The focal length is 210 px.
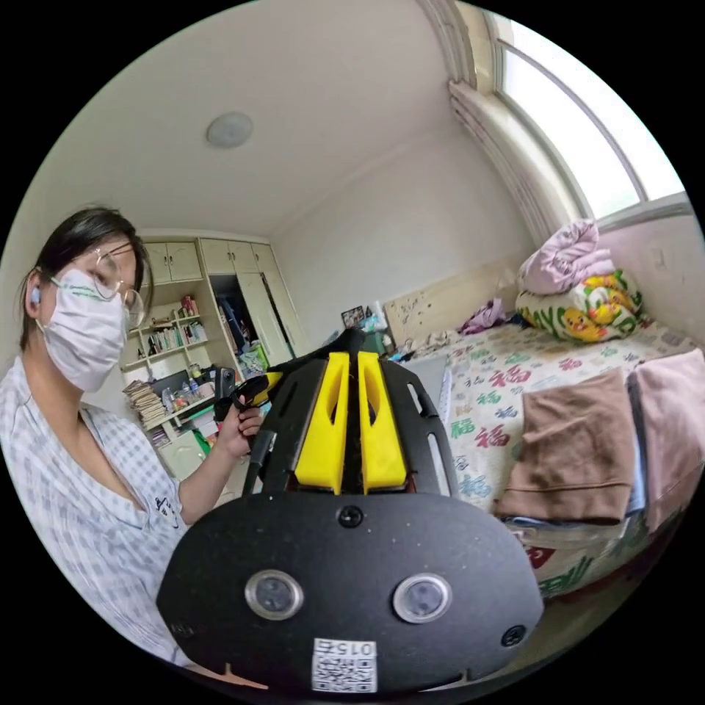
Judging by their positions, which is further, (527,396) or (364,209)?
(364,209)

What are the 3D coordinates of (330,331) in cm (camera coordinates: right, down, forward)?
(-34.3, -39.1, 295.9)

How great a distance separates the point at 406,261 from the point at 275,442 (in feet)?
8.454

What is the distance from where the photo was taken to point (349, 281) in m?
2.653

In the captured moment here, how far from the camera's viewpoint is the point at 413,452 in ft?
0.213

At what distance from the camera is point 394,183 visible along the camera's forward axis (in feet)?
6.638

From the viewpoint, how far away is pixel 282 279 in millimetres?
3074

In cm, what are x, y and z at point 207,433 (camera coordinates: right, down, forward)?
(-164.5, 83.6, 189.2)

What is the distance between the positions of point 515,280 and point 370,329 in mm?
1711

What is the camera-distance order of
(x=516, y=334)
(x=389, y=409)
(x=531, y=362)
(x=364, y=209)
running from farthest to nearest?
(x=364, y=209)
(x=516, y=334)
(x=531, y=362)
(x=389, y=409)

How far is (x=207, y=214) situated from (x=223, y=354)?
1752 mm

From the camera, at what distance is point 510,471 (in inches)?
15.07

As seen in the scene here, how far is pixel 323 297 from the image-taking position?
2.876 m

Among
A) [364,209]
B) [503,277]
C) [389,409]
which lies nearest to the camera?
[389,409]

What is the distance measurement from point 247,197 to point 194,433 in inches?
107.93

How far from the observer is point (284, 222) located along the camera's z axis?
2.754m

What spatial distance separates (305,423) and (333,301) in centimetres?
288.2

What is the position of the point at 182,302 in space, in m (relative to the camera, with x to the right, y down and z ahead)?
(-2.316, -0.748, 2.170)

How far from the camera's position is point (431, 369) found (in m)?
1.400

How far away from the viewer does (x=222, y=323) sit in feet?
7.116

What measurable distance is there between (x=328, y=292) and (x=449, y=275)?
1604mm

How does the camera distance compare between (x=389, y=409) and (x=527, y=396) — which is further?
(x=527, y=396)

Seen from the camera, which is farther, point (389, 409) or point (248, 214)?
point (248, 214)
